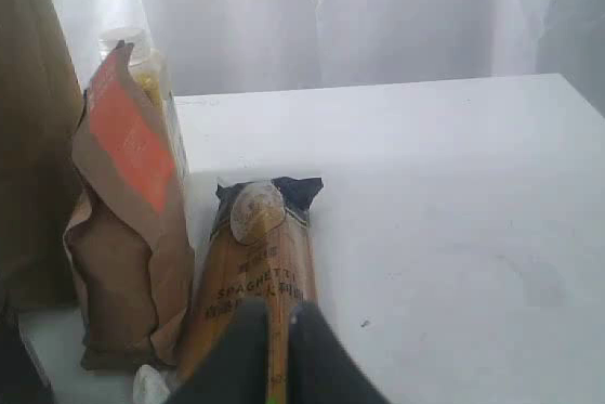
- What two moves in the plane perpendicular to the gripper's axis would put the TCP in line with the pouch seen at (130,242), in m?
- Left: 0.078 meters, down: 0.052 meters
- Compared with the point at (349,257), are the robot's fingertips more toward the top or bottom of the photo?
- Bottom
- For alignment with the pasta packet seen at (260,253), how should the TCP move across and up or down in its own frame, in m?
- Left: 0.010 meters, down: 0.095 meters
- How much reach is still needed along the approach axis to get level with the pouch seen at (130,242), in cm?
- Approx. 16.1 centimeters
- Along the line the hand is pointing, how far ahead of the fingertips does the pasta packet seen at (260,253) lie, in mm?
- Approx. 232 millimeters
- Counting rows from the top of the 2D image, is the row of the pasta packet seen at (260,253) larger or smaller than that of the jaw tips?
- Smaller
